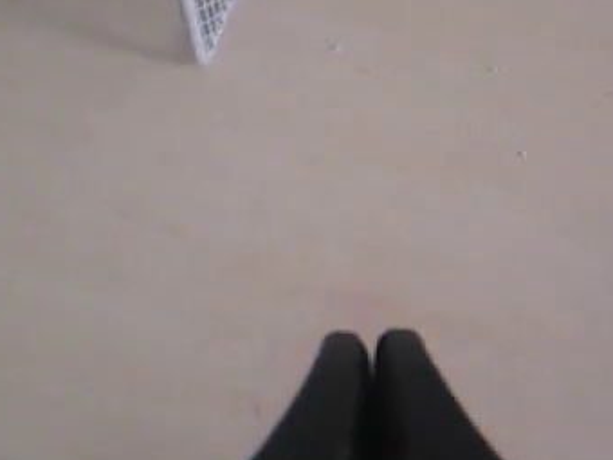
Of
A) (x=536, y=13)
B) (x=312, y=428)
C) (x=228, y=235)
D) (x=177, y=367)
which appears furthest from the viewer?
(x=536, y=13)

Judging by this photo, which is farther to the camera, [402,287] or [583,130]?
[583,130]

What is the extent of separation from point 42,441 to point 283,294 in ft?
0.384

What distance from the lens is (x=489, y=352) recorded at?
1.290ft

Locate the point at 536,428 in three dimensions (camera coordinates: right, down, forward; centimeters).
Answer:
(9.6, 8.3, 37.4)

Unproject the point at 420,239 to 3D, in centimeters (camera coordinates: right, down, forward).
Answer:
(5.5, 0.4, 42.6)

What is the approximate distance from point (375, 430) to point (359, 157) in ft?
1.193

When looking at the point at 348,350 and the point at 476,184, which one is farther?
the point at 476,184

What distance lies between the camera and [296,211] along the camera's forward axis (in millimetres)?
440

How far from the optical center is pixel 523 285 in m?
0.408

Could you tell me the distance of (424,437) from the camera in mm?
90

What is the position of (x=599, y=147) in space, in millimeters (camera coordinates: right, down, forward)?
(150, -42, 445)

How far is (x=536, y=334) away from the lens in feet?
1.298

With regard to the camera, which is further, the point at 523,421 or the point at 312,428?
the point at 523,421

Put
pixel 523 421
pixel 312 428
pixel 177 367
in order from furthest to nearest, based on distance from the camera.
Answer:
1. pixel 177 367
2. pixel 523 421
3. pixel 312 428

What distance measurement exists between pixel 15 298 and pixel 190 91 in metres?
0.140

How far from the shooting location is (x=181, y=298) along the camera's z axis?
0.421m

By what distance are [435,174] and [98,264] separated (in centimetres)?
16.9

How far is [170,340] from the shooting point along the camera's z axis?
0.411 meters

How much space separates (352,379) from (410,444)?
15mm

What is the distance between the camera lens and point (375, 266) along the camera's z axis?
1.380ft

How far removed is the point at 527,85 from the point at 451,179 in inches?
2.97

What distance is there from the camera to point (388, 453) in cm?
9.1
